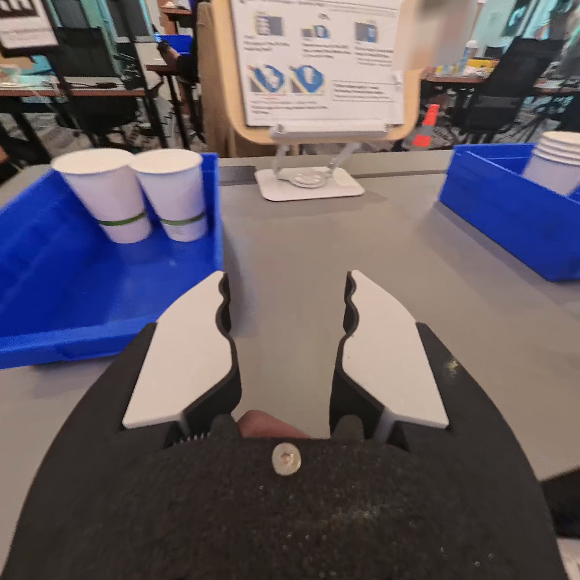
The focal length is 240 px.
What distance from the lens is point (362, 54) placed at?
0.39 metres

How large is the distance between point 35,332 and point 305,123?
1.472 feet

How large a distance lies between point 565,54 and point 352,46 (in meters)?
3.46

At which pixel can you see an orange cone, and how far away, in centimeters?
[426, 125], 161.7 centimeters

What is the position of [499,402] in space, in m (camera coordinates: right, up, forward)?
(0.196, -0.105, 0.228)

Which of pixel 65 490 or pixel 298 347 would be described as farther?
pixel 298 347

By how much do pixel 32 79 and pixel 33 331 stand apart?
2730 millimetres

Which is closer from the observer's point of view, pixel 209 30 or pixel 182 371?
pixel 182 371

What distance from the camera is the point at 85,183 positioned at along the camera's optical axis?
30.0 cm

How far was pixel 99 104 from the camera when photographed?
1909mm

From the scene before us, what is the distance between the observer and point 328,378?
23.9 centimetres

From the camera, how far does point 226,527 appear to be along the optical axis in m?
0.04

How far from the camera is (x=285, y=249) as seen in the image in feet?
1.26

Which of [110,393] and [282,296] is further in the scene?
[282,296]

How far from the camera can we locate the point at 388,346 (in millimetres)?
80

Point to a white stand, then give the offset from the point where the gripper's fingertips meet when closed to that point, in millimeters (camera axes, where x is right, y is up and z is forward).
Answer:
(309, 185), offset (44, 221, 394)

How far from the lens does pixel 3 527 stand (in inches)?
6.33

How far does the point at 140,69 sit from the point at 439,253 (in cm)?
196.5

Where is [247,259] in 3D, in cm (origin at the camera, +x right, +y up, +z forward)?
(-6.4, 4.5, 36.2)
